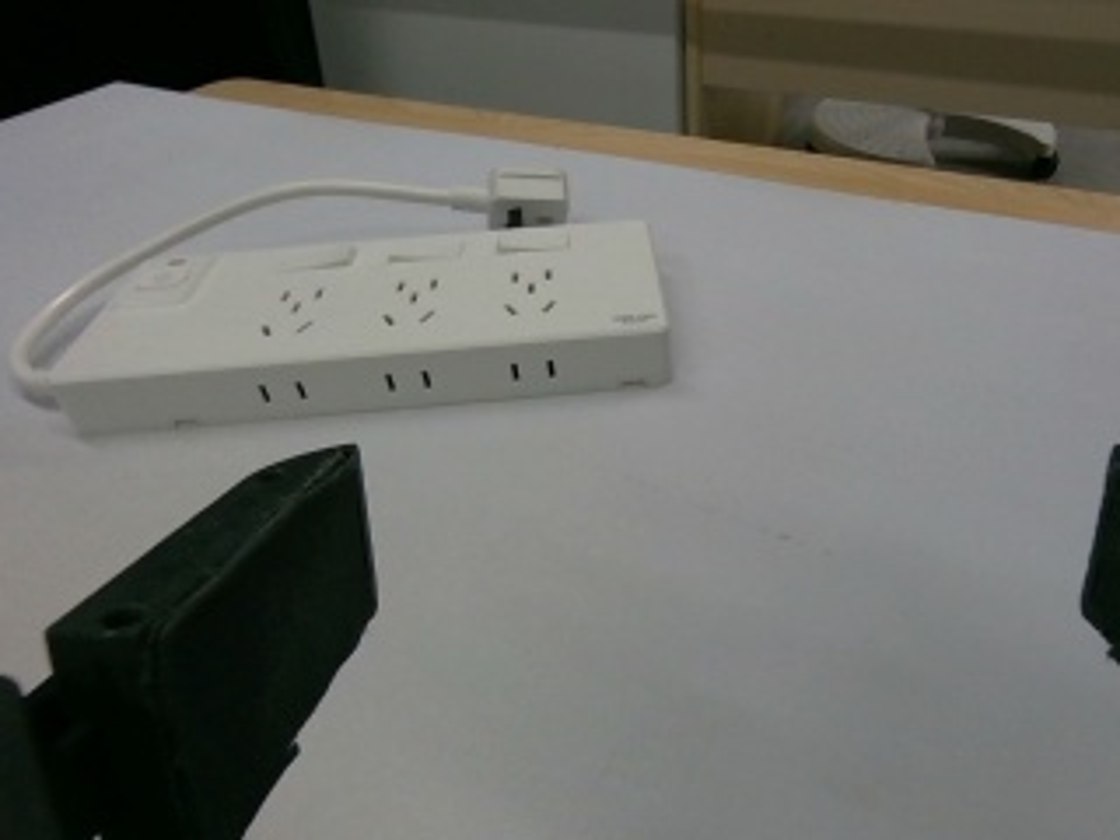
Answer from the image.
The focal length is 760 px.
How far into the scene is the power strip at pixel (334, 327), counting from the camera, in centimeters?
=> 27.1 centimeters
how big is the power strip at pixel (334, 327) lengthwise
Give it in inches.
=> 8.2 inches
